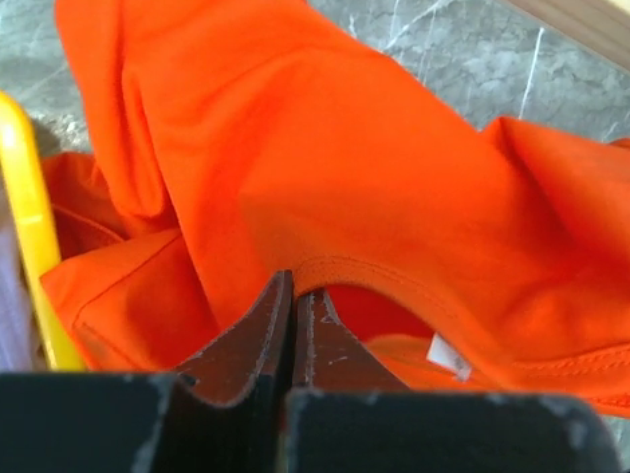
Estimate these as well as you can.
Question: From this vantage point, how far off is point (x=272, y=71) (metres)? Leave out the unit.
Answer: 0.226

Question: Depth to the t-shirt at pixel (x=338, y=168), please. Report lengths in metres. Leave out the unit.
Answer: 0.219

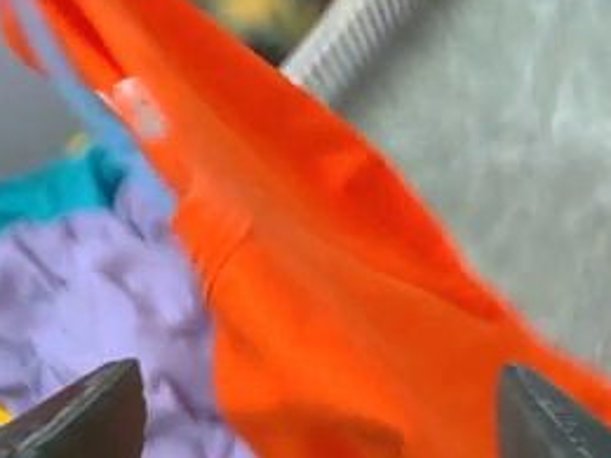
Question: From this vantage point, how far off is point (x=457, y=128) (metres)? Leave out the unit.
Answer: 0.730

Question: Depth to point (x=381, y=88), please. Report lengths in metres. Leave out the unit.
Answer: 0.784

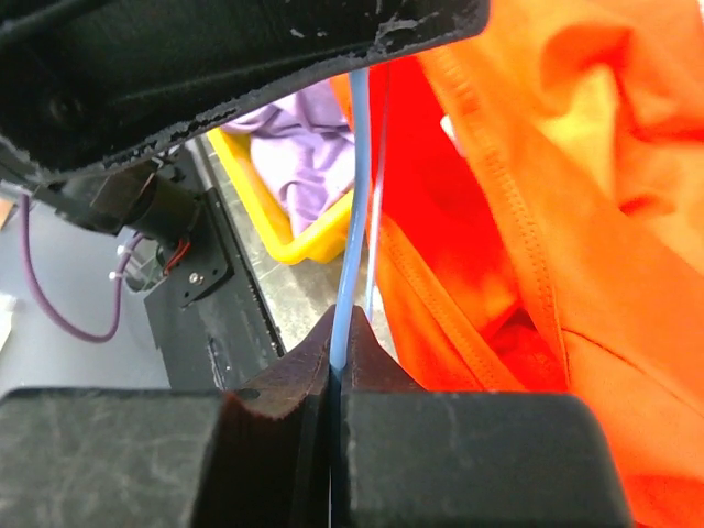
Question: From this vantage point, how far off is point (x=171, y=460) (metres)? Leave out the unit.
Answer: 0.031

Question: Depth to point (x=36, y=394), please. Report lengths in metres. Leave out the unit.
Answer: 0.034

